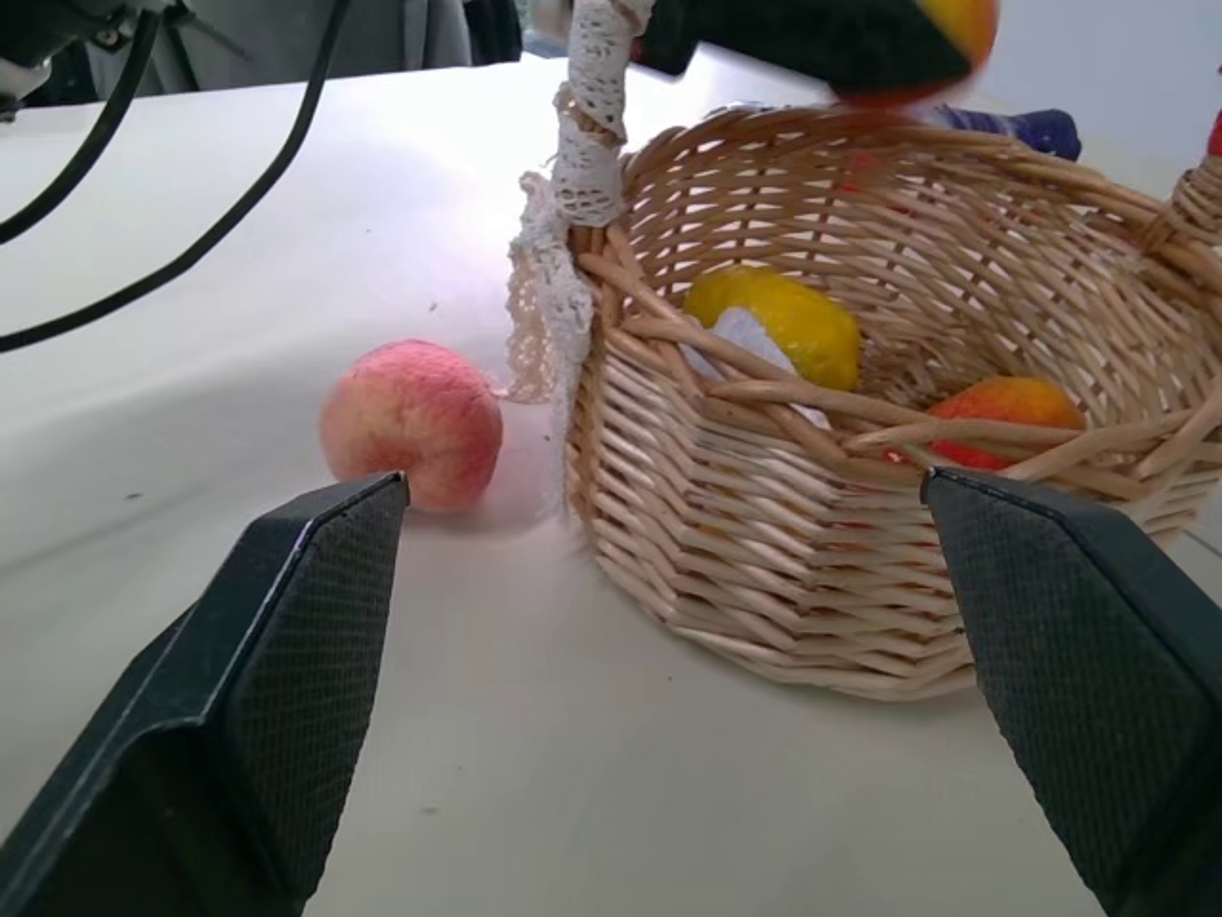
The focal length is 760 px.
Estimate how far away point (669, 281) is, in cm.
29.5
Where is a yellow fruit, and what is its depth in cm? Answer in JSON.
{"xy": [776, 316], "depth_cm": 26.9}
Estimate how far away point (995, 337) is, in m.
0.30
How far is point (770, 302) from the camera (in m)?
0.27
